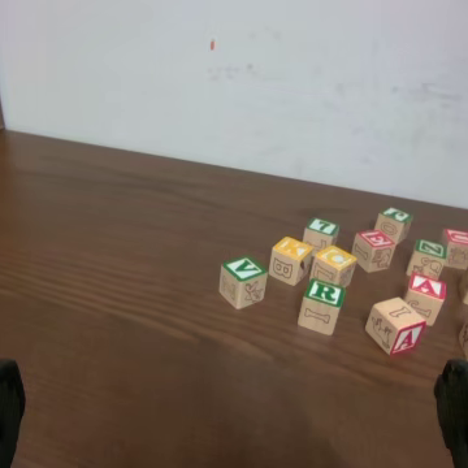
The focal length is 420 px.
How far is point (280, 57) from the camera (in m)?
0.552
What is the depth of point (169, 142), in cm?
64.9
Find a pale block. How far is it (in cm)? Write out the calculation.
Pixel: (242, 286)
Endpoints: (243, 258), (243, 307)
Size in pixels = 307 − 258 = 49 px
Actual size ≈ 4.3 cm
Depth = focal length × actual size / size in pixels = 420 × 4.3 / 49 = 36.9 cm
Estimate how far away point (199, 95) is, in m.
0.603
